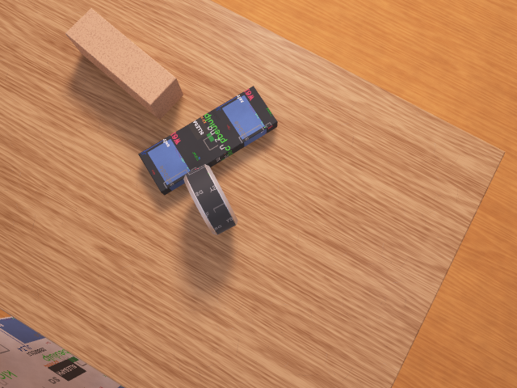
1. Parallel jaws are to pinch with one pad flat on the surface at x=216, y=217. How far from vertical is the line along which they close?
Roughly 42 degrees
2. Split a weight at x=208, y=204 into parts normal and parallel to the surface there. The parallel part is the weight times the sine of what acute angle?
Roughly 17 degrees
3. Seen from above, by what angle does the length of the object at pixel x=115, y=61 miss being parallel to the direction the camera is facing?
Roughly 47 degrees
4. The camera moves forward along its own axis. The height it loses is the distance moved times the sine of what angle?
Roughly 79 degrees
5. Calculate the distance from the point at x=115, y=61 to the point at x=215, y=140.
Roughly 16.3 cm
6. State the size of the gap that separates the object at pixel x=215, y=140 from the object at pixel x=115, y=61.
Roughly 3.5 cm
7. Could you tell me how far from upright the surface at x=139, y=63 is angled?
Roughly 90 degrees
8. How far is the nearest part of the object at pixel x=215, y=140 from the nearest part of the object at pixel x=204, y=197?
Roughly 0.9 cm
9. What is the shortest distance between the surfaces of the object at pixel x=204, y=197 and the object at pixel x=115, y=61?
Roughly 10.1 cm
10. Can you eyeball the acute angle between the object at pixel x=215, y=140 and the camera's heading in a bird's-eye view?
Roughly 60 degrees
